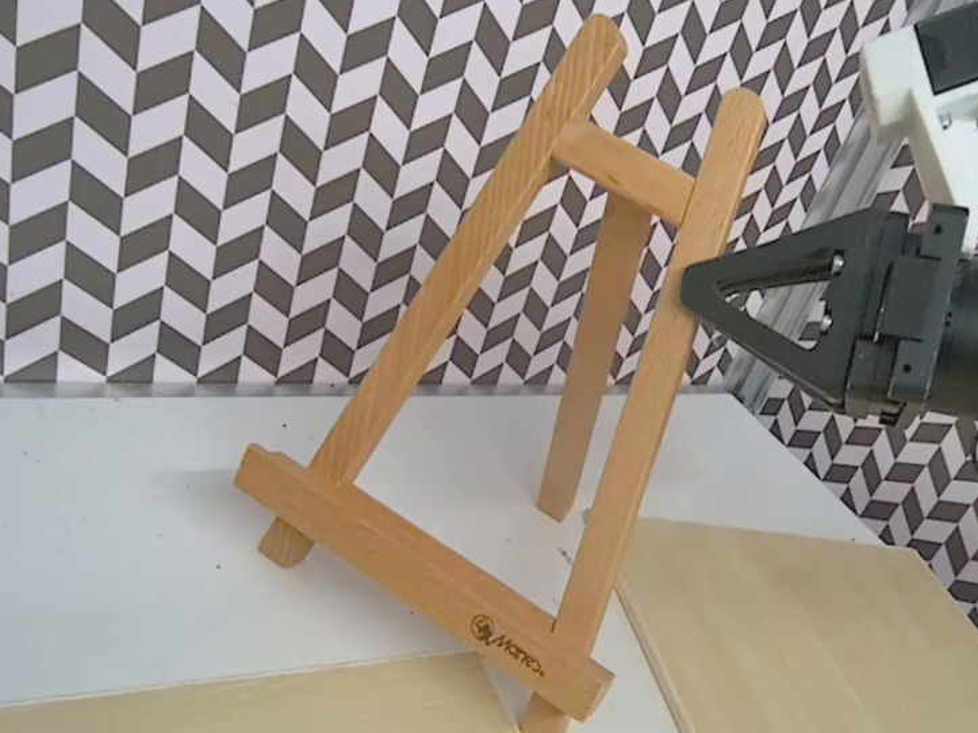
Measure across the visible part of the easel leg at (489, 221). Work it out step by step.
Real size ~ 23.5 cm
Edge pixels: (328, 479), (613, 26)
Size in pixels = sqrt((613 - 328)**2 + (479 - 26)**2) = 535 px
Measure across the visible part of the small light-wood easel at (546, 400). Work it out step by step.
Real size ~ 24.9 cm
Edge pixels: (404, 601), (759, 103)
Size in pixels = sqrt((759 - 404)**2 + (601 - 103)**2) = 612 px
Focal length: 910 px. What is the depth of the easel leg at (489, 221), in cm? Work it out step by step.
Depth = focal length * real size / size in pixels = 910 * 23.5 / 535 = 40.0 cm
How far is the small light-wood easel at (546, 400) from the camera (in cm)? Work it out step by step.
Depth = focal length * real size / size in pixels = 910 * 24.9 / 612 = 37.0 cm
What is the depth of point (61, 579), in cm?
40.0
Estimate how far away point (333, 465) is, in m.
0.421
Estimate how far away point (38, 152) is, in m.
0.441
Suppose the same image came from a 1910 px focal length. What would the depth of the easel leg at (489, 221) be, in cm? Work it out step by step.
Depth = focal length * real size / size in pixels = 1910 * 23.5 / 535 = 83.9 cm
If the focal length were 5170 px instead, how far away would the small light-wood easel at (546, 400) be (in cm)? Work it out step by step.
Depth = focal length * real size / size in pixels = 5170 * 24.9 / 612 = 210.3 cm
